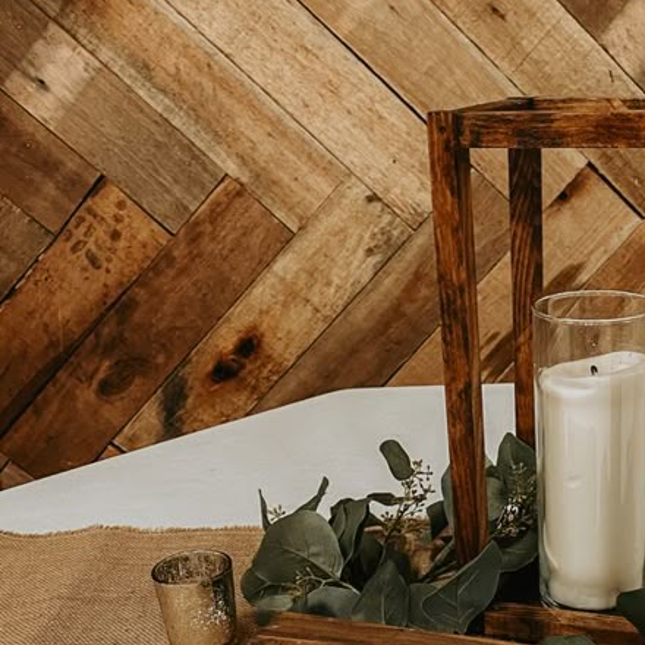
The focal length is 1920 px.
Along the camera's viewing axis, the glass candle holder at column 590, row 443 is 40 in out.
